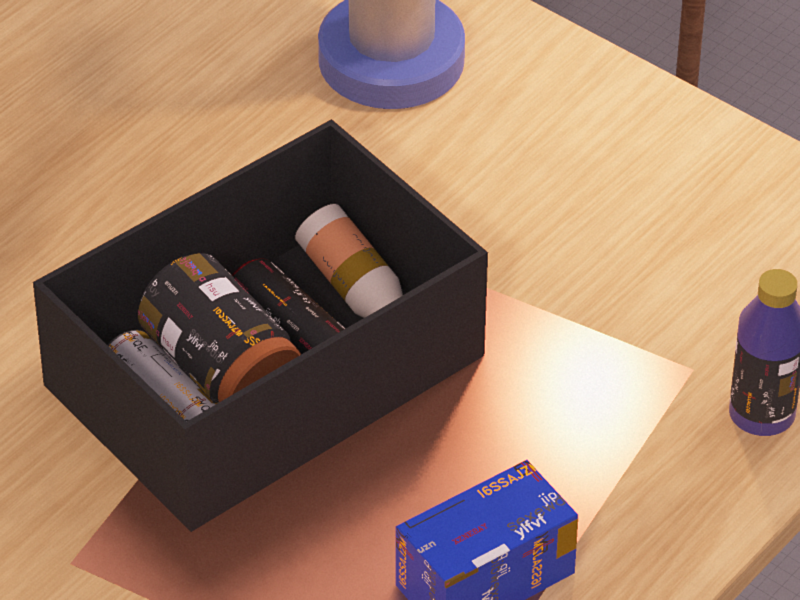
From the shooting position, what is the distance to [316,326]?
8.755ft

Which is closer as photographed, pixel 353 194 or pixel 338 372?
pixel 338 372

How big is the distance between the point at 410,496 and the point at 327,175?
0.312m

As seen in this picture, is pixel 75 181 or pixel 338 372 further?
pixel 75 181

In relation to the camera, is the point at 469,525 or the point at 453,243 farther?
the point at 453,243

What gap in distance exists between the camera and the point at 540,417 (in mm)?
2681

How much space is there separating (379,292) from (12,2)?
534mm

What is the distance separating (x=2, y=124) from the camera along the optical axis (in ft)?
9.575

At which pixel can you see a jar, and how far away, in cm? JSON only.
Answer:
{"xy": [212, 326], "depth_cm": 258.6}

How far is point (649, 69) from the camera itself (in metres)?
2.973

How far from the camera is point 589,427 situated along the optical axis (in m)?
2.673

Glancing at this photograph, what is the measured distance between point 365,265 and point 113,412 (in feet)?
0.833

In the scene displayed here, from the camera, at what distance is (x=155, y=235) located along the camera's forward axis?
2.675m

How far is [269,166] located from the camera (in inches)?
107.14

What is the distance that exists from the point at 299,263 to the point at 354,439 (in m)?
0.201

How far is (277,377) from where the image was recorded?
255.0cm

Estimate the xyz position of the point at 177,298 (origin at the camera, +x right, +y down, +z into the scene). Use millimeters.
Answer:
(-174, -1, 2605)

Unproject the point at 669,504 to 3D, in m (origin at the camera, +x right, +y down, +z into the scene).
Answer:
(0.212, 0.161, 2.618)
